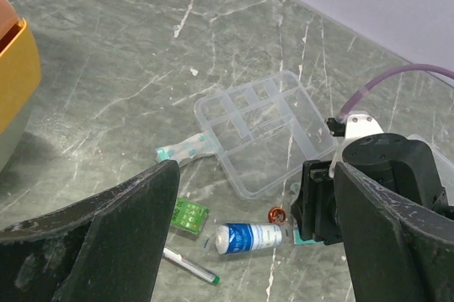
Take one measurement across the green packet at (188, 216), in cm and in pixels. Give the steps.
Actual size ≈ 3.2 cm
Edges: (184, 229), (193, 203)
Apparent size = √((193 − 184)² + (229 − 203)²) = 28 px
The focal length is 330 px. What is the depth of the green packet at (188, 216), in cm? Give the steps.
Distance = focal length × actual size ÷ apparent size = 330 × 3.2 ÷ 28 = 37.7 cm
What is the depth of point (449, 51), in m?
0.769
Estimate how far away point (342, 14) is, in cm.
72.6
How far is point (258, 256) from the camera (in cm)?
43.7
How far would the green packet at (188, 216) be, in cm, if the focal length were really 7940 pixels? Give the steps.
Distance = focal length × actual size ÷ apparent size = 7940 × 3.2 ÷ 28 = 907.4 cm
